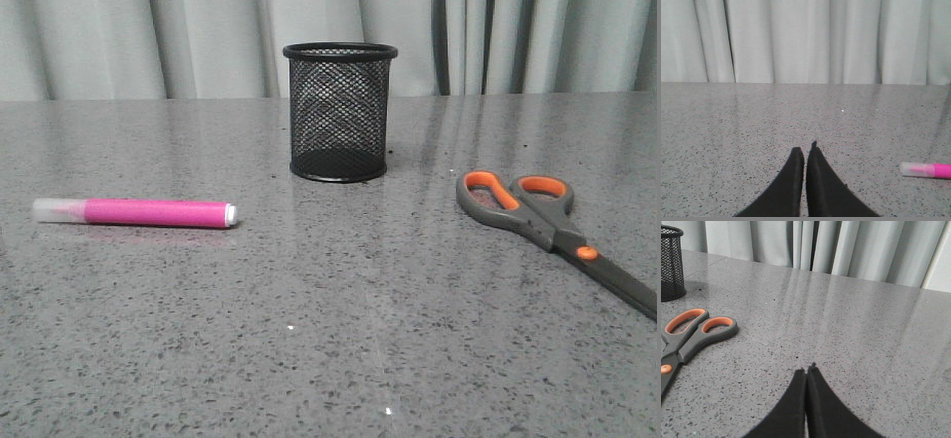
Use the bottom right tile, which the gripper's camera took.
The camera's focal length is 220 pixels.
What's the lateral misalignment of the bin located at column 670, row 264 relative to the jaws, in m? left 0.197 m
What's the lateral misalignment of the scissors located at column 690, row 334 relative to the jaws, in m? left 0.132 m
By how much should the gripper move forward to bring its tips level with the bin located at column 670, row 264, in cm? 24.2 cm
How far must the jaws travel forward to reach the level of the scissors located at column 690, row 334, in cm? 13.9 cm
